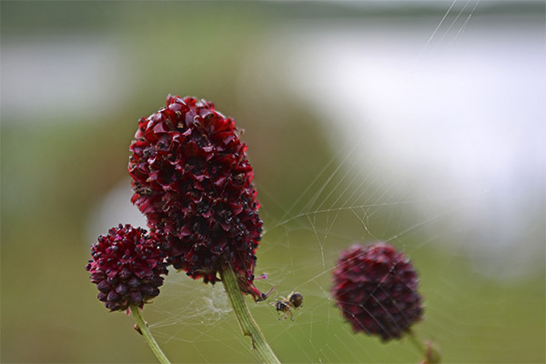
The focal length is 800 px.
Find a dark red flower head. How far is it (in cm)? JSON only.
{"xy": [197, 190], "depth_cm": 8.7}
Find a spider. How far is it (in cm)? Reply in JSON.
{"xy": [288, 304], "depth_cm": 10.4}
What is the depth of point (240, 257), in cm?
9.0
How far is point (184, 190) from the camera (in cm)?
8.8
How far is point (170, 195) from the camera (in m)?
0.09
